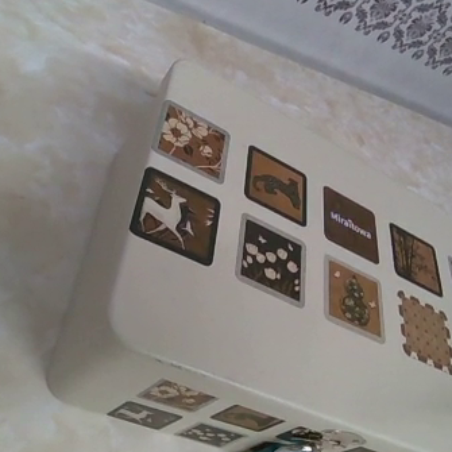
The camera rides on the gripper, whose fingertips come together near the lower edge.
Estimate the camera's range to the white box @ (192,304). That's 21cm.
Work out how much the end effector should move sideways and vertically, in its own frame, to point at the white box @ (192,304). It's 1cm left and 4cm down in the gripper's frame.
